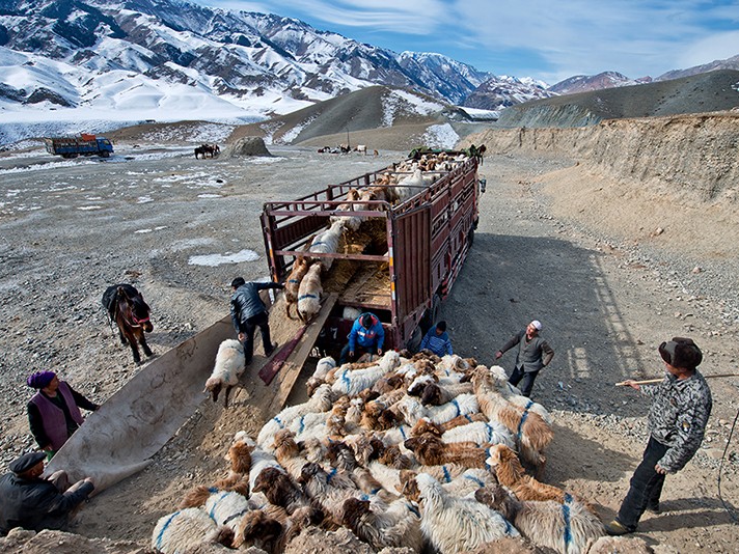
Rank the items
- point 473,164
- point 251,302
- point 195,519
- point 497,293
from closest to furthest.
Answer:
point 195,519 → point 251,302 → point 497,293 → point 473,164

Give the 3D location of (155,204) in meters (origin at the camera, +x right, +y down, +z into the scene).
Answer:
(-11.65, -3.92, 21.68)

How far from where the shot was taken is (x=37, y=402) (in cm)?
468

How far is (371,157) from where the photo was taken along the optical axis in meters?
47.0

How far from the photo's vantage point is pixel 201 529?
349cm

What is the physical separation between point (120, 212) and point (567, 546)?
22732mm

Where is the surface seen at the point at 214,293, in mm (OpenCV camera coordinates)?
(-4094, 422, 10513)

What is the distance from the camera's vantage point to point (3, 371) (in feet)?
23.5

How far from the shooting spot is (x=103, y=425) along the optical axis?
17.0 ft

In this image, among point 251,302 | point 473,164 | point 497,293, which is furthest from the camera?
point 473,164

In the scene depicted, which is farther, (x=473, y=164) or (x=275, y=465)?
(x=473, y=164)

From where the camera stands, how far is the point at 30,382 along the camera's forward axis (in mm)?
4527

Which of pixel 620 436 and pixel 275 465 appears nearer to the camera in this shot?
pixel 275 465

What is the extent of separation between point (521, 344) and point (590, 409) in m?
1.55

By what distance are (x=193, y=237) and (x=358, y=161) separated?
95.3 ft

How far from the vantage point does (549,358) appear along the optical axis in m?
6.05

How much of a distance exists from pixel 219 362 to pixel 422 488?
142 inches

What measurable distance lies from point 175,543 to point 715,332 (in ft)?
34.4

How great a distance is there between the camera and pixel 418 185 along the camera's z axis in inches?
421

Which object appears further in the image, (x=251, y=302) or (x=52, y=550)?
(x=251, y=302)

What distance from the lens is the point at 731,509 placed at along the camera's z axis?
429 centimetres

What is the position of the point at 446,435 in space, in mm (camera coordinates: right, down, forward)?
(932, 1908, 4797)

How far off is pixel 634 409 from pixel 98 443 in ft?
25.7
